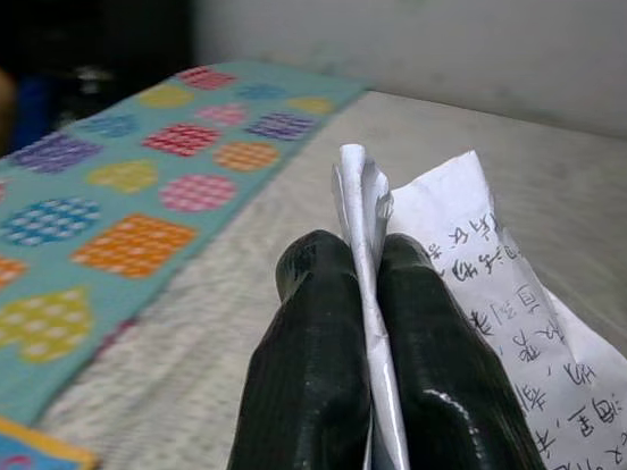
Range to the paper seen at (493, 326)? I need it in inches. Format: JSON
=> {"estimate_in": 4.3}
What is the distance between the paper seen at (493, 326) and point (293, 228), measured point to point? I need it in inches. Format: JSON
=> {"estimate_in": 25.0}
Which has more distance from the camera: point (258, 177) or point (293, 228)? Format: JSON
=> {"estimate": "point (258, 177)"}
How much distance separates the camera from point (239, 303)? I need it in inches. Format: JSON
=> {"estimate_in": 23.4}
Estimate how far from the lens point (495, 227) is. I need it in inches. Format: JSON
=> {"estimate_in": 4.7}
